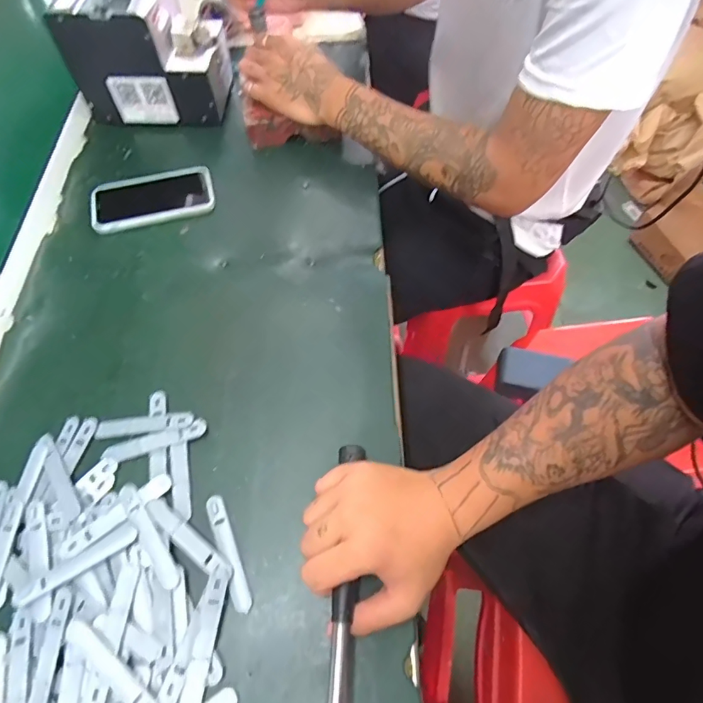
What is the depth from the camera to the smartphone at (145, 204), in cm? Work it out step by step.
Edge pixels: (90, 212), (213, 188)
Actual span across the view ≈ 15.6 cm
Span in pixels = √((213 - 90)² + (212 - 188)²) = 125 px
Focal length ≈ 470 px
Depth = focal length · actual span / span in pixels = 470 · 15.6 / 125 = 58.7 cm
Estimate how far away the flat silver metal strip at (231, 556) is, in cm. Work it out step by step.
Edge pixels: (212, 495), (245, 614)
Actual span across the view ≈ 10.2 cm
Span in pixels = √((245 - 212)² + (614 - 495)²) = 123 px
Depth = focal length · actual span / span in pixels = 470 · 10.2 / 123 = 39.0 cm
